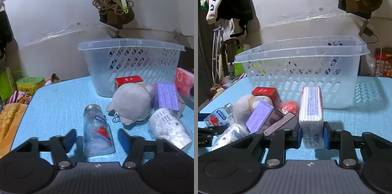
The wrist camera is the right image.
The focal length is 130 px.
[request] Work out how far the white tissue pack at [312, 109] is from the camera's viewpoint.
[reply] 125 millimetres
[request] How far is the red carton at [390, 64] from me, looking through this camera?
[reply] 832 millimetres
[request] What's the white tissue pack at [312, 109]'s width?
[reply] 22 millimetres
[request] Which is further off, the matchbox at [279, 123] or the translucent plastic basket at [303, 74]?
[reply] the translucent plastic basket
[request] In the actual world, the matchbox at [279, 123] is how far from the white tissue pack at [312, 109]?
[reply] 76 millimetres
